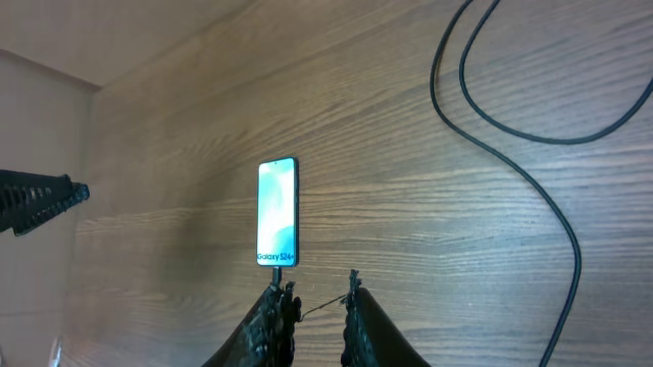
1. Work out how far left or right the phone is from the claw.
A. left by 7 cm
B. right by 7 cm
A
2. How far does the hand have to reach forward to get level with the phone?
A. 34 cm
B. 20 cm
A
